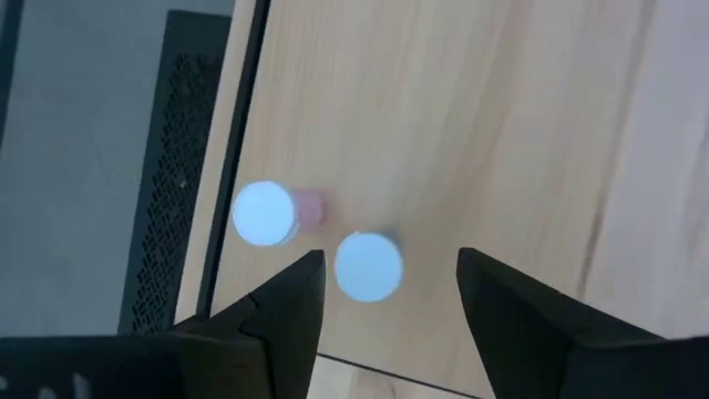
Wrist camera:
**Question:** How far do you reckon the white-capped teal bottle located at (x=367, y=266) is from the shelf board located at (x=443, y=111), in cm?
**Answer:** Close to 10cm.

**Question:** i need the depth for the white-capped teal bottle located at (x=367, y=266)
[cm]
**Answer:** Close to 14cm.

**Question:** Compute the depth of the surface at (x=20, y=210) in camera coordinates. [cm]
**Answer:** The surface at (x=20, y=210) sits about 121cm away.

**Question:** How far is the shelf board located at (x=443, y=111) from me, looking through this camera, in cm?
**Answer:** Approximately 19cm.

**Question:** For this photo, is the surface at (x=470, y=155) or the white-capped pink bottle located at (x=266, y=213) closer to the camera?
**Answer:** The white-capped pink bottle located at (x=266, y=213), it seems.

